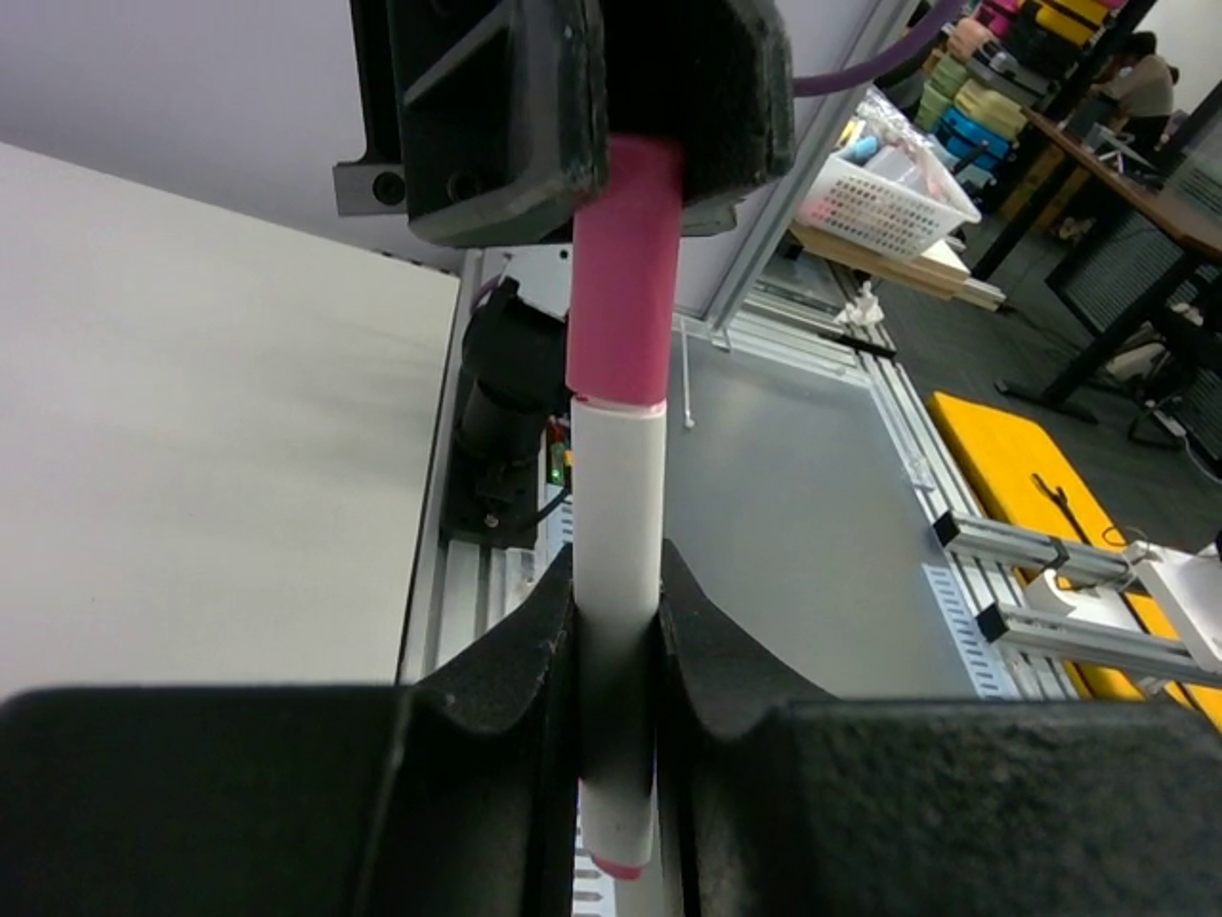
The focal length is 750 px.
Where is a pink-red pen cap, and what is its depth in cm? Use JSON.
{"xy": [625, 287], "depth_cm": 8.9}
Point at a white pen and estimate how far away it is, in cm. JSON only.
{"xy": [621, 554], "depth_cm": 10.2}
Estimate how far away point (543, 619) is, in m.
0.101
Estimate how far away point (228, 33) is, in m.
0.648
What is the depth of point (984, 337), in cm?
361.2
